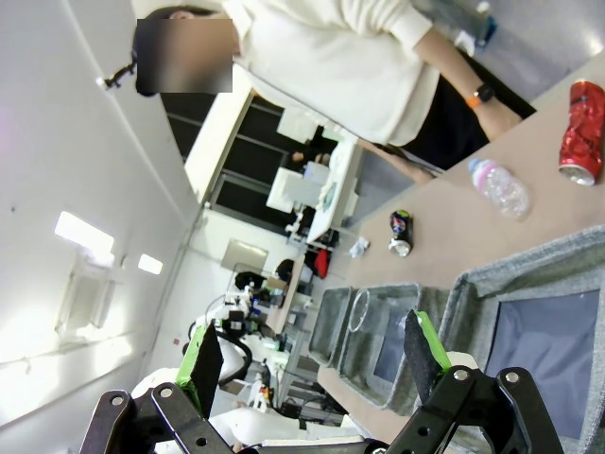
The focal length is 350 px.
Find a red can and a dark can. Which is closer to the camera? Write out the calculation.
Red can: pixel (580, 160), depth ≈ 29.4 cm
Dark can: pixel (400, 221), depth ≈ 81.6 cm
Depths: 29.4 < 81.6
Answer: red can
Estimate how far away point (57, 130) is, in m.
1.75
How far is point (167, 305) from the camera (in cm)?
582.8
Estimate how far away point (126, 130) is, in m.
2.71
